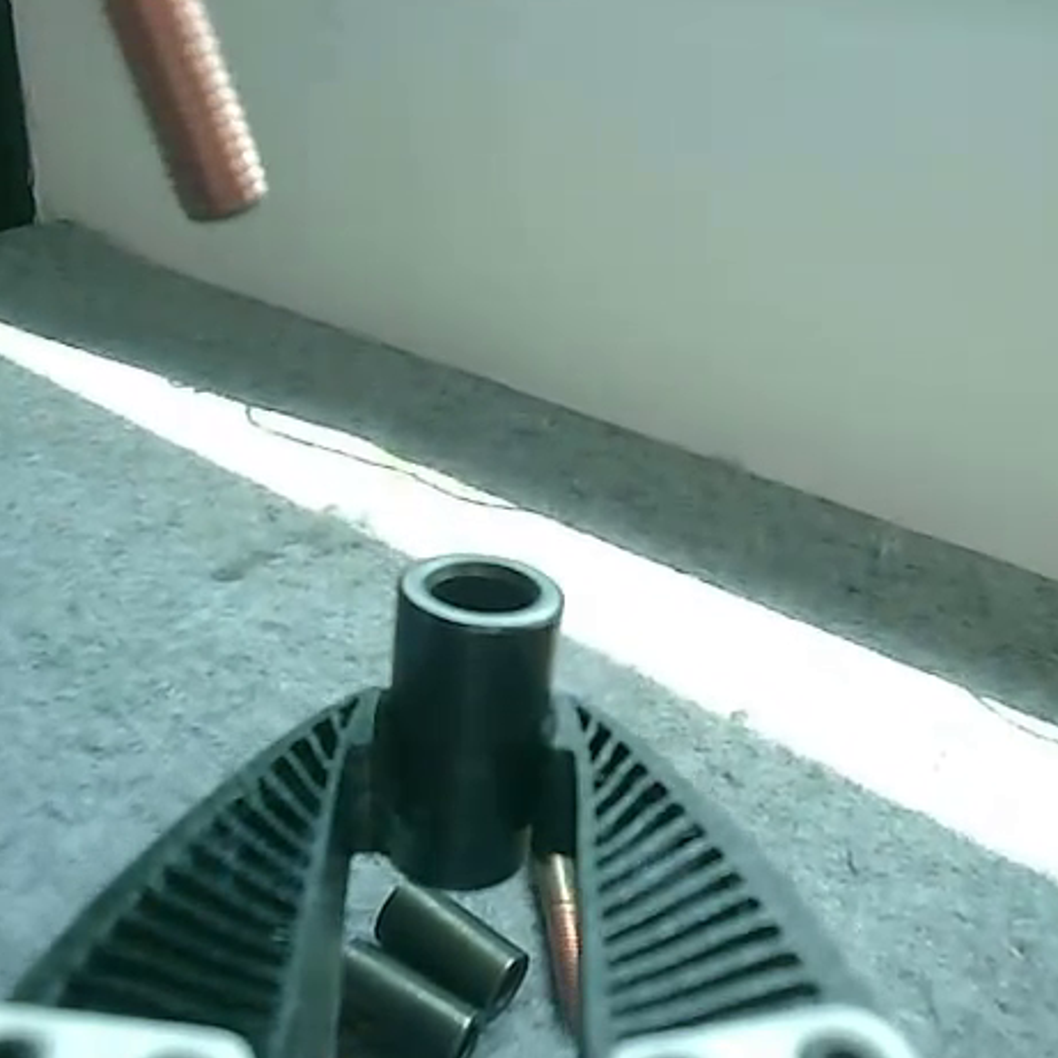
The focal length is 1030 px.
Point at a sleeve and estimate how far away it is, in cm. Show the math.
Pixel: (471, 705)
Edges: (451, 890), (484, 556)
Span in the image = √((484 - 451)² + (890 - 556)²) = 336 px
True span ≈ 3.9 cm
Distance from the camera = focal length · true span / span in the image = 1030 · 3.9 / 336 = 12.0 cm
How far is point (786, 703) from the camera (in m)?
0.35
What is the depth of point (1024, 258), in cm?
41.0
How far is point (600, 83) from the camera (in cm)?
48.1
